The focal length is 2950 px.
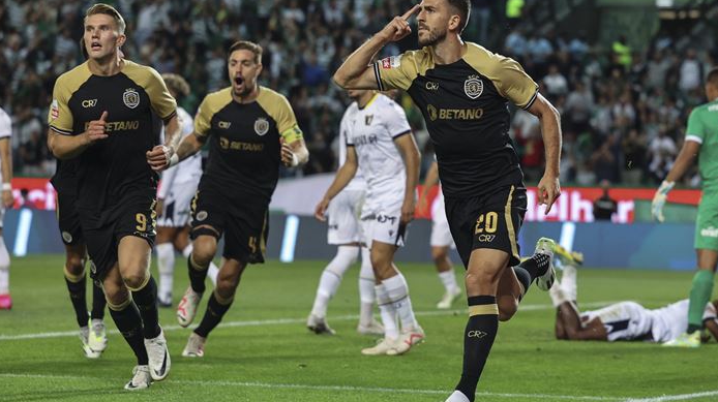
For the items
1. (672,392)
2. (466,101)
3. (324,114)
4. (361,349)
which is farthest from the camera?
(324,114)

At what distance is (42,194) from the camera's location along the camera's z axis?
55.6m

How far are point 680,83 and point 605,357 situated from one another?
3792 centimetres

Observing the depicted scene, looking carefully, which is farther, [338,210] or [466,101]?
[338,210]

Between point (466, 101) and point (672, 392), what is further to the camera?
point (672, 392)

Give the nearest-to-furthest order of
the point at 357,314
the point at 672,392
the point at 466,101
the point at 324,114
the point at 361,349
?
the point at 466,101
the point at 672,392
the point at 361,349
the point at 357,314
the point at 324,114

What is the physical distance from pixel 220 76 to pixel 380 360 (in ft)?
131

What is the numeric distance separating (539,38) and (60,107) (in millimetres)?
48431

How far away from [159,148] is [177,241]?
574 inches

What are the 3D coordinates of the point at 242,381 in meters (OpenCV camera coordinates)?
(-0.83, 1.29, 21.02)

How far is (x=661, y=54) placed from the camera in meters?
65.4

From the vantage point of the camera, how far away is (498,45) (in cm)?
6817

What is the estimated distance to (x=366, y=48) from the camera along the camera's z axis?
57.6 ft

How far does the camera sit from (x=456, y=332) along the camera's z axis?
2910cm

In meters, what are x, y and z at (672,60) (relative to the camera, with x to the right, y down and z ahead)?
(6.85, -3.07, 64.35)

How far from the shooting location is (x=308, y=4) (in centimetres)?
6980

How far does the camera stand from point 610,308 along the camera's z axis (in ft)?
91.6

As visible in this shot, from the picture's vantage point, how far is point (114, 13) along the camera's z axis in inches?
763

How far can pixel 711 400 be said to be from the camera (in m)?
19.7

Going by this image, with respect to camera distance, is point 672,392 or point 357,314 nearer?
point 672,392

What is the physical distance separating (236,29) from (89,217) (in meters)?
47.8

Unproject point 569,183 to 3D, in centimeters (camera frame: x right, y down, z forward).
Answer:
(394, -33, 5515)

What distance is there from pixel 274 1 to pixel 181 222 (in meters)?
36.6
